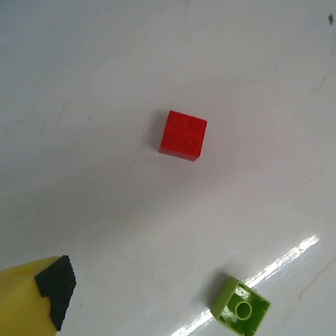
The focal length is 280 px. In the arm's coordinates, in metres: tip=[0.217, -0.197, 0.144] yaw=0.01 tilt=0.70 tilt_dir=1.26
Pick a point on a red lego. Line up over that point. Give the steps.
Red lego: at (183, 135)
Spot straight below the gripper: (166, 245)
Offset right in the picture: about 0.011 m
Offset up in the picture: about 0.084 m
Picture right, in the arm's axes = (cos(yaw), sin(yaw)) = (cos(0.01), sin(0.01)) = (1.000, 0.010)
Picture up, in the arm's axes = (-sin(yaw), cos(yaw)) = (-0.010, 1.000)
Move = offset right * picture right + offset up * picture up = 0.011 * (1.000, 0.010) + 0.084 * (-0.010, 1.000) = (0.010, 0.084) m
New position = tip + move = (0.217, -0.197) + (0.010, 0.084) = (0.227, -0.113) m
Length of the move = sqrt(0.010^2 + 0.084^2) = 0.085 m
Lined up already (within 0.02 m)? 0.085 >= 0.02, so no
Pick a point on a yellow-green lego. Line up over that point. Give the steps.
Yellow-green lego: at (241, 309)
Spot straight below the gripper: (166, 245)
Offset right in the picture: about 0.056 m
Offset up in the picture: about -0.048 m
Picture right, in the arm's axes = (cos(yaw), sin(yaw)) = (cos(0.01), sin(0.01)) = (1.000, 0.010)
Picture up, in the arm's axes = (-sin(yaw), cos(yaw)) = (-0.010, 1.000)
Move = offset right * picture right + offset up * picture up = 0.056 * (1.000, 0.010) + (-0.048) * (-0.010, 1.000) = (0.056, -0.047) m
New position = tip + move = (0.217, -0.197) + (0.056, -0.047) = (0.273, -0.244) m
Length of the move = sqrt(0.056^2 + (-0.047)^2) = 0.073 m
Lined up already (within 0.02 m)? 0.073 >= 0.02, so no
